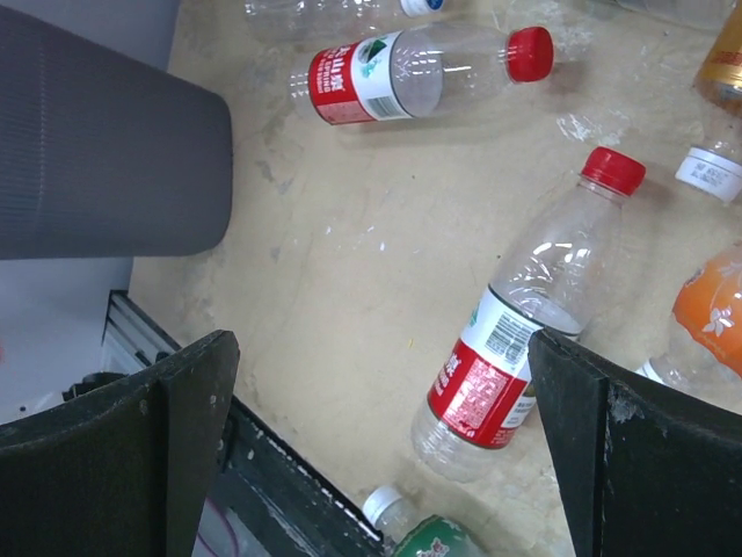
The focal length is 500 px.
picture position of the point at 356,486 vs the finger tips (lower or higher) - Lower.
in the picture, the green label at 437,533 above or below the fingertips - Below.
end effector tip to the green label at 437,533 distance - 25.4 centimetres.
